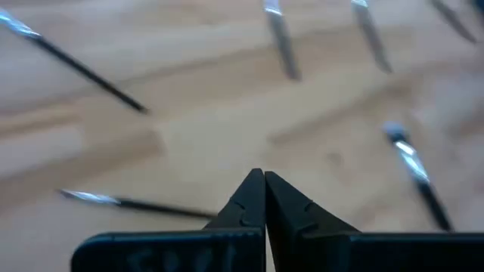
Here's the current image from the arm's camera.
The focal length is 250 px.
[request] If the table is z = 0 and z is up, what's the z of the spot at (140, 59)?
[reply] 0 inches
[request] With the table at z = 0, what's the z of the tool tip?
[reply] 4 inches
